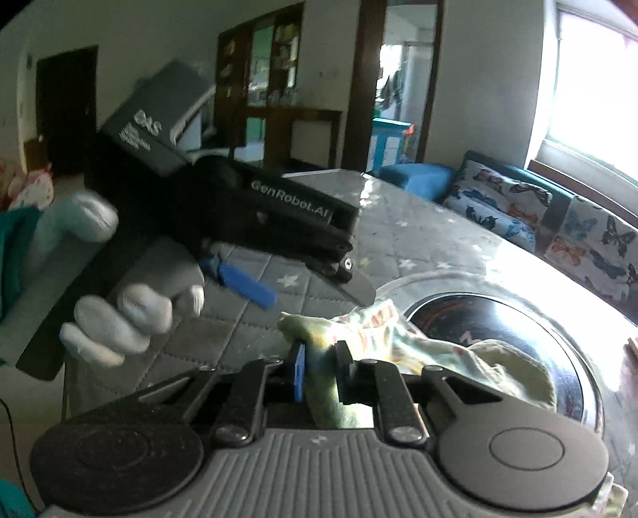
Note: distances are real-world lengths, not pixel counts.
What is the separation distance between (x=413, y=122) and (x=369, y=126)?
4.607ft

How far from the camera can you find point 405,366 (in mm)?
218

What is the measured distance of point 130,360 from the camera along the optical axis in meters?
0.212

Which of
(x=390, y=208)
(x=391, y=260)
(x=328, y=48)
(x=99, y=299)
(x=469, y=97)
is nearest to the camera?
(x=99, y=299)

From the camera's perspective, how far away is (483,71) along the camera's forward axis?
1.406m

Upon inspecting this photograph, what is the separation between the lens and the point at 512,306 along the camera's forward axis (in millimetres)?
330

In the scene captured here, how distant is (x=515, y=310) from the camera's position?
32.2 cm

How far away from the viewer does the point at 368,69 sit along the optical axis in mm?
2167

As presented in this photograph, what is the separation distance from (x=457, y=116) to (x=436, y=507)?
2.233 meters

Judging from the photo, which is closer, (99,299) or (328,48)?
(99,299)

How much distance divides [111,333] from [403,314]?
10.40 inches

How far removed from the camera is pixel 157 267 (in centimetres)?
13.3

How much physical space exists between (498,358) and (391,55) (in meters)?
4.282

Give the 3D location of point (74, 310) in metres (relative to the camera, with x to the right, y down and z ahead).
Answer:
(-0.113, 0.016, 0.102)

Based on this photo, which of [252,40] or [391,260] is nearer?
[391,260]

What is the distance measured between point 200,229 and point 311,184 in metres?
0.539

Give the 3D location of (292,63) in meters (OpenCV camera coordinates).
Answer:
(-0.296, -2.439, 2.762)

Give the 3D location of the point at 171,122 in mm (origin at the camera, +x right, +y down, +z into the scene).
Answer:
(-65, -69, 108)

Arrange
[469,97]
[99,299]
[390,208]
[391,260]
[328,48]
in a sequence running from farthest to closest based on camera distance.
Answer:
[328,48] > [469,97] > [390,208] > [391,260] > [99,299]

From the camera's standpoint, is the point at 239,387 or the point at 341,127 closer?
the point at 239,387

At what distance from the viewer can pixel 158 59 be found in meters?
3.015

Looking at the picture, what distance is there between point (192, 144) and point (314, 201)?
457.1 cm

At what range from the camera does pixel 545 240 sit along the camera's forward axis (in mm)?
1337
